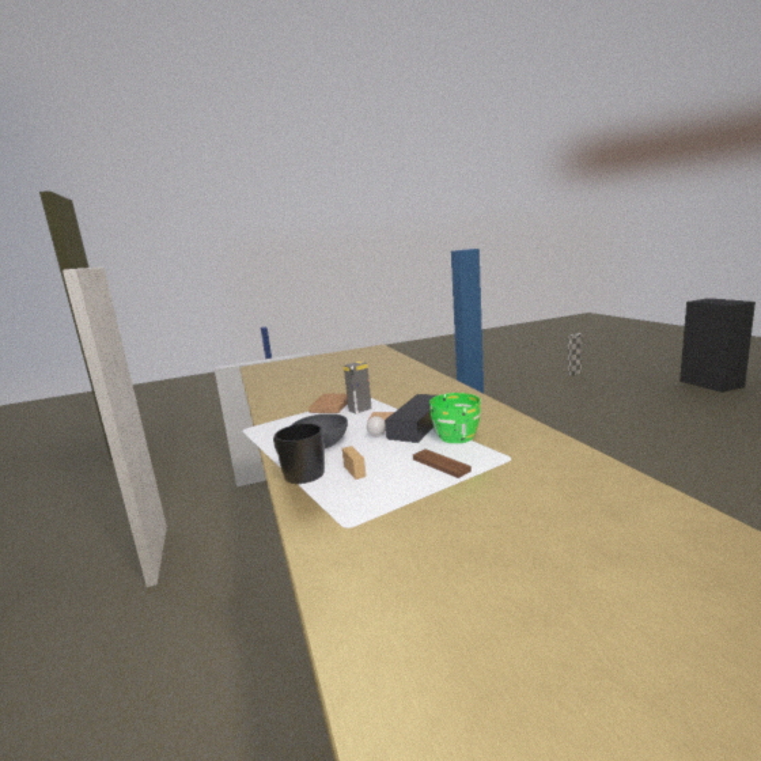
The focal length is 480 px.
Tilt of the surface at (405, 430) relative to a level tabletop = 90 degrees
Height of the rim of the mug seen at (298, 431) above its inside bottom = 7.1 centimetres
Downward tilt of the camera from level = 16 degrees
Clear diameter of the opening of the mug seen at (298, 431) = 7.2 centimetres
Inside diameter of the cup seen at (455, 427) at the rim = 9.0 centimetres
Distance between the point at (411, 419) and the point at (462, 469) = 17.5 centimetres
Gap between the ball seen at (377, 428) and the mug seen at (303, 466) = 13.0 centimetres
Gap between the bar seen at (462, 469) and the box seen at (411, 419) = 4.7 centimetres
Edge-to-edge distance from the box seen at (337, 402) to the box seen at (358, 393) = 1.9 centimetres
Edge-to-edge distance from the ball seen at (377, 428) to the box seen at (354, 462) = 10.6 centimetres
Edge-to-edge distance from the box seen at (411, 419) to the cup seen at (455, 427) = 1.4 centimetres
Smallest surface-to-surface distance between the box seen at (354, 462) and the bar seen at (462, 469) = 9.2 centimetres
